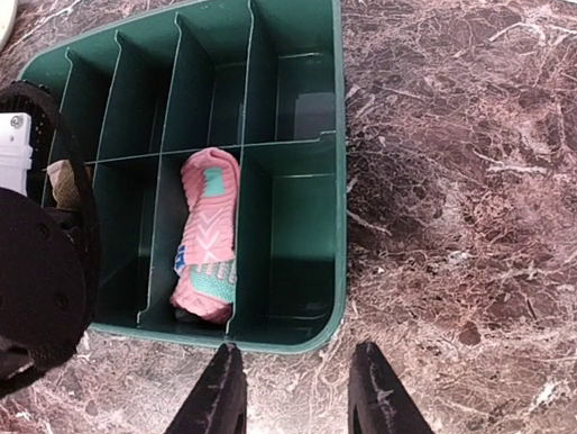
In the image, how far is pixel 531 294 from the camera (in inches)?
9.08

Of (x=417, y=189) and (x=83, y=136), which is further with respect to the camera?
(x=83, y=136)

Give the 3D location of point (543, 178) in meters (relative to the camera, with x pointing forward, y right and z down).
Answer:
(0.242, 0.190, -0.029)

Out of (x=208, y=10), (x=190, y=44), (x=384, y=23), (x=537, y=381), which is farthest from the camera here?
(x=384, y=23)

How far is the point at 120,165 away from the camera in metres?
0.267

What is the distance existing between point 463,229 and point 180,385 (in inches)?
9.74

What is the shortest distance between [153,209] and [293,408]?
0.197 m

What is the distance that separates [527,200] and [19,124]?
0.329 m

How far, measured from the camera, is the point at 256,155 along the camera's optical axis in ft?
0.793

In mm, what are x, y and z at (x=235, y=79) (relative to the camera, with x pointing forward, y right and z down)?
(320, -47, -120)

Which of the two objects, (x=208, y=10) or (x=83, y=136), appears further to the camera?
(x=83, y=136)

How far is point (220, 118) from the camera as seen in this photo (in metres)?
0.316

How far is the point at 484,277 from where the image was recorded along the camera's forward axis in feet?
0.795

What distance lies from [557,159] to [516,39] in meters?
0.110

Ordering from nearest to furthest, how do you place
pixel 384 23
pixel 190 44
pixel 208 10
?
pixel 208 10 < pixel 190 44 < pixel 384 23

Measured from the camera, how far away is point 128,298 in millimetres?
288

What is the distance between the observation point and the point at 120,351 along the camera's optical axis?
302mm

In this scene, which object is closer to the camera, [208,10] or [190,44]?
[208,10]

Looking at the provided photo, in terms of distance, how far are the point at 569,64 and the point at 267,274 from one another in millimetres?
307

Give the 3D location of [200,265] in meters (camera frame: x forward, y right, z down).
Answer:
(0.227, -0.053, 0.029)

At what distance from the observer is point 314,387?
257mm

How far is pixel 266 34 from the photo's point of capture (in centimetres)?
27.3

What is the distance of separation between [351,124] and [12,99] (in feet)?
0.769
